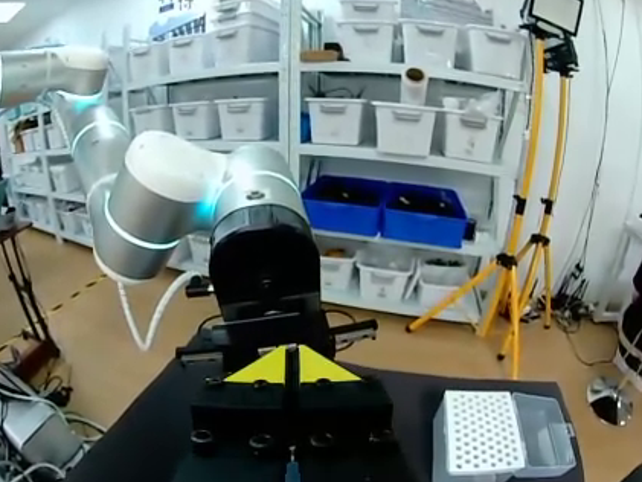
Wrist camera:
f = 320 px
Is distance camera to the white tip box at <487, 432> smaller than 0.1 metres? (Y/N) N
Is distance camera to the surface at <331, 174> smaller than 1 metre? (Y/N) N
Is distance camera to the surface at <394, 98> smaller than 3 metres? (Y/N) Y
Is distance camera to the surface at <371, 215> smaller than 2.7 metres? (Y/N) Y
